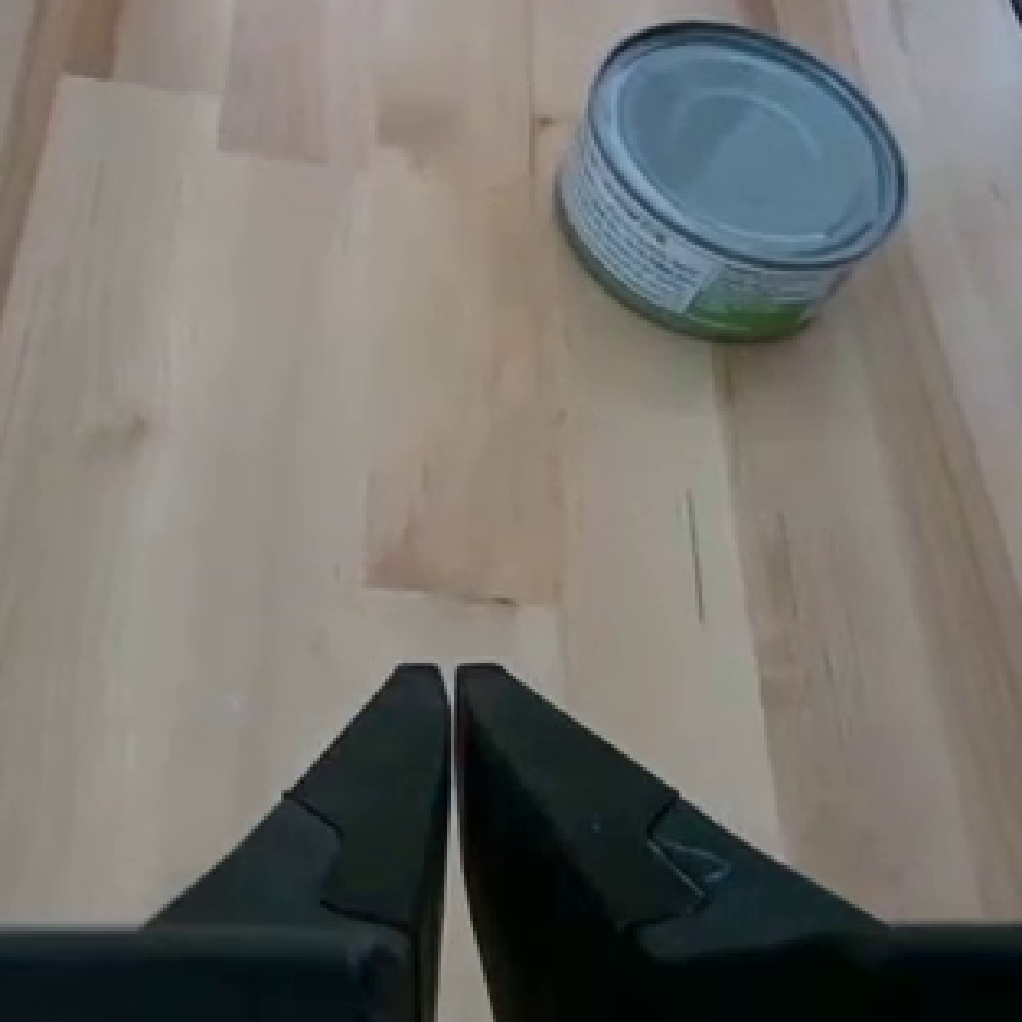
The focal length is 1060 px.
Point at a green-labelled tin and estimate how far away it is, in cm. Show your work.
Location: (733, 168)
Endpoints: (590, 116), (867, 255)
Size in the image = √((867 − 590)² + (255 − 116)²) = 310 px
Real size ≈ 7.6 cm
Depth = focal length × real size ÷ size in the image = 1060 × 7.6 ÷ 310 = 26.0 cm
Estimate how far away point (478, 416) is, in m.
0.256
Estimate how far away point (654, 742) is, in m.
0.224
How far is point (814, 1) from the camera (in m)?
0.358
